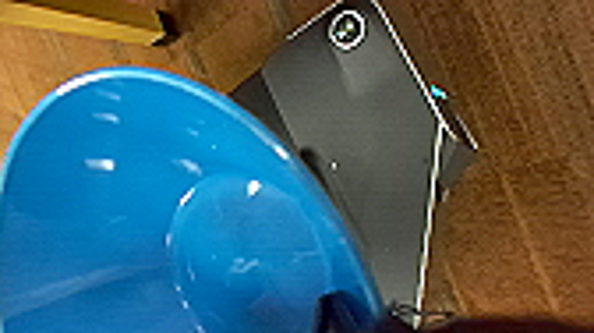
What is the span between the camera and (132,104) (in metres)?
0.14

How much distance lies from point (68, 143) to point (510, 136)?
30.11 inches

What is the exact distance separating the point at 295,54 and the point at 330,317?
1.619ft

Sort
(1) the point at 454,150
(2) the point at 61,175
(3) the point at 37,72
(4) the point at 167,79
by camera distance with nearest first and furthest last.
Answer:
1. (4) the point at 167,79
2. (2) the point at 61,175
3. (1) the point at 454,150
4. (3) the point at 37,72

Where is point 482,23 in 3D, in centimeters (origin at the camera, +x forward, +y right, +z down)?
(65.0, 38.0, -29.3)

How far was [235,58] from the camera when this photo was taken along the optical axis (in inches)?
36.58

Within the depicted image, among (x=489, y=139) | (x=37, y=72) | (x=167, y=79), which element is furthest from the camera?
(x=37, y=72)

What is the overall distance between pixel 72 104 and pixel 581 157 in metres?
0.82

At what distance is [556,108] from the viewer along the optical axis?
0.63 m

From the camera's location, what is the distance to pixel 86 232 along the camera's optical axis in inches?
6.93

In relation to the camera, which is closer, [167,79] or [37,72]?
[167,79]

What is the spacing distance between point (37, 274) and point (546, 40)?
818 millimetres

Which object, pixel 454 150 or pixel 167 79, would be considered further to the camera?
pixel 454 150

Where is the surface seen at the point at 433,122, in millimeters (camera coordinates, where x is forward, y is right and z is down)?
(454, 194, -63)

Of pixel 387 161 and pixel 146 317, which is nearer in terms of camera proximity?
pixel 146 317

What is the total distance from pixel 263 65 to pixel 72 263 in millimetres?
469

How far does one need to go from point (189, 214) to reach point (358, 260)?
0.11 m

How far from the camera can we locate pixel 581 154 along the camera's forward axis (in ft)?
2.06

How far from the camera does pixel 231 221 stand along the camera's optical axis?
179 millimetres

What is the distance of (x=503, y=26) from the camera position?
637mm

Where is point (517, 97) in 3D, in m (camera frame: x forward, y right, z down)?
(0.651, 0.453, -0.141)

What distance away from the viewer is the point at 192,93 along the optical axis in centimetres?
11.9

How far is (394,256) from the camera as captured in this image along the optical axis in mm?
502
